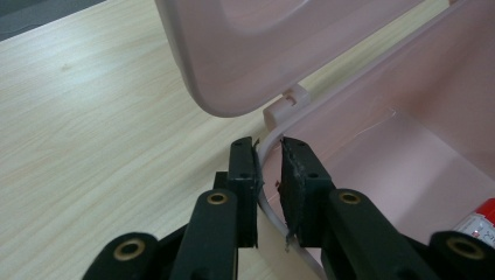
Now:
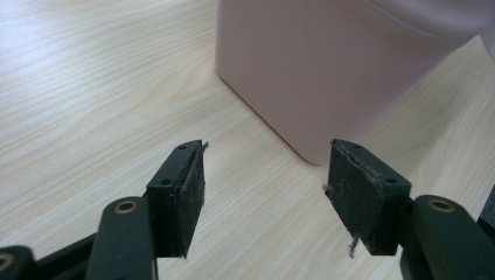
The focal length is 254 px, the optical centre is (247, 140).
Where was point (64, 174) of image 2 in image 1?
out of view
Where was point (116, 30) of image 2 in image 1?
[133, 177]
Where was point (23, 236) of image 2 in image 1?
out of view
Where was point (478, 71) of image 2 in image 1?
out of view
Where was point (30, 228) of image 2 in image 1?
out of view
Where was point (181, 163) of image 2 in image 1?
on the gripper
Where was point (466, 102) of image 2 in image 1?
out of view
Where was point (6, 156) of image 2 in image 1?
out of view
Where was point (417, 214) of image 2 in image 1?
on the gripper
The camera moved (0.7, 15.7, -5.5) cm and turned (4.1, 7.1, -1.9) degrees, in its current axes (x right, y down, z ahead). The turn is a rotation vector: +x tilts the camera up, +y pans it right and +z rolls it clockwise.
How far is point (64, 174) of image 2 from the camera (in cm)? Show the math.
In image 1: out of view, so can't triangulate
Estimated depth ≈ 17.5 cm
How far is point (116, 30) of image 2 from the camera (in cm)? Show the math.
In image 1: (133, 177)
Lens distortion: small
Without the rotation = (133, 177) rotated by (-4.1, -7.1, 1.9) degrees = (89, 194)
Disparity in y = 194 - 30 = 164 px
Pixels from centre = 194 - 140 = 54 px
Depth = (focal length * move down - pixels from centre * move ahead) / disparity = (254 * 15.7 - 54 * (-5.5)) / 164 = (3987.8 - (-297)) / 164 = 4284.8 / 164 = 26.1 cm
